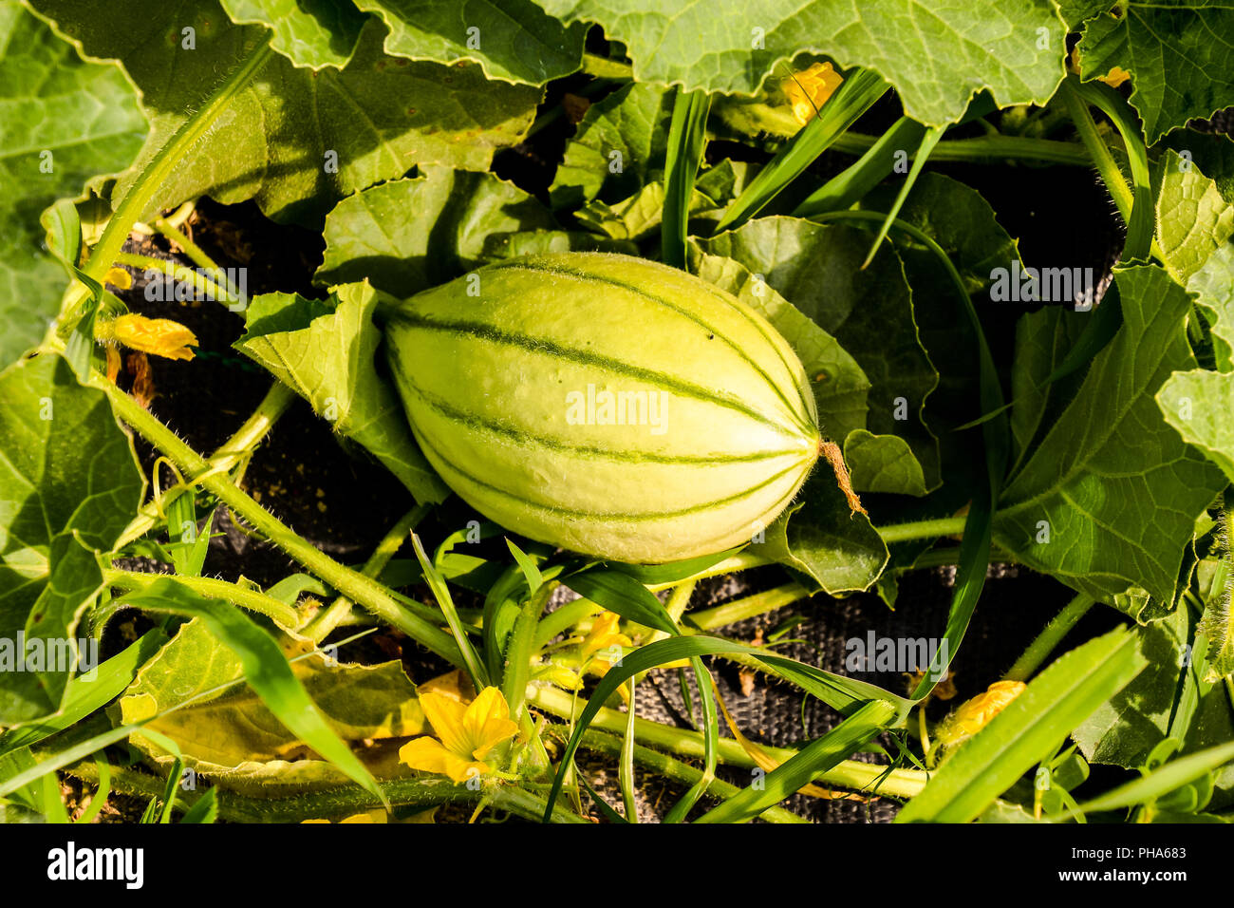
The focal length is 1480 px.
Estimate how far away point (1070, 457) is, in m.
0.579
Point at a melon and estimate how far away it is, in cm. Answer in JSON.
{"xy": [604, 404], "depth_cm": 51.4}
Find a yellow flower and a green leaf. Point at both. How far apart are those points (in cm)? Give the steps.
Yellow flower: at (459, 734), depth ~ 54.0 cm
Green leaf: at (243, 715), depth ~ 58.4 cm
Gap in the image plane ~ 9.0 cm
Depth gap = 58.4 - 54.0 = 4.4 cm
Distance = sqrt(gap in the image plane**2 + depth gap**2) = sqrt(9.0**2 + 4.4**2) = 10.0 cm
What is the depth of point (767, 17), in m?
0.513
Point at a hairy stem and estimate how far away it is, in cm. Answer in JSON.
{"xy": [279, 530], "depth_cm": 56.7}
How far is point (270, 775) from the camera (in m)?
0.558
